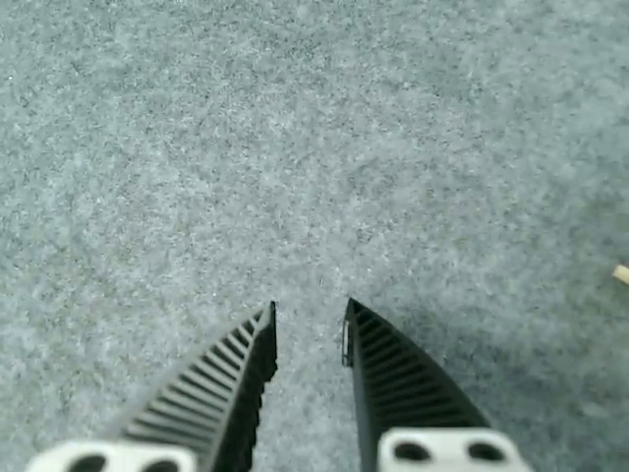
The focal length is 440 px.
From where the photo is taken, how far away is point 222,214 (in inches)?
6.97

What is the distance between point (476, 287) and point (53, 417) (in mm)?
164

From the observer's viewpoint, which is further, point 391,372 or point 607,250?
point 607,250

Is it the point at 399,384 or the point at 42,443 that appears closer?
the point at 399,384

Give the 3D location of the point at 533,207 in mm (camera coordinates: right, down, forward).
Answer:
(78, -11, 159)

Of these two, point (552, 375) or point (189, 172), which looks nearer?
point (552, 375)

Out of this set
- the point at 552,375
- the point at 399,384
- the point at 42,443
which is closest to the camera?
the point at 399,384

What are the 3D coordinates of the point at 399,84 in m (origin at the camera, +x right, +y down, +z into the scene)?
(0.034, -0.061, 0.178)

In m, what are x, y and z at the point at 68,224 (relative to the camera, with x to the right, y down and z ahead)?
(-0.103, -0.006, 0.188)

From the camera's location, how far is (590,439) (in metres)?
0.140

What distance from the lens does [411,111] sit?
17.4 centimetres

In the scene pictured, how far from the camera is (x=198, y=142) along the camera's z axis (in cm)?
18.6

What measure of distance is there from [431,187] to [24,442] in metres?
0.183

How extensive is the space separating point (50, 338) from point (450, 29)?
0.203 meters

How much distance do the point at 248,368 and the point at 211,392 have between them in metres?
0.011

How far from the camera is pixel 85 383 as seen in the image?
0.170 metres

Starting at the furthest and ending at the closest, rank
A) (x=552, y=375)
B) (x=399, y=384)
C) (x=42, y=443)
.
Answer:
(x=42, y=443) → (x=552, y=375) → (x=399, y=384)

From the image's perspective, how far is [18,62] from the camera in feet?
0.696

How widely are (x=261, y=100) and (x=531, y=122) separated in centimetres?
10.6

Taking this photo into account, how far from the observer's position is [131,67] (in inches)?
7.89

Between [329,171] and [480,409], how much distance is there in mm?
99

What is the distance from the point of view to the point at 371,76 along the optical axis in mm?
181

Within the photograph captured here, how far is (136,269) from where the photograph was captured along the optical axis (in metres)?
0.178
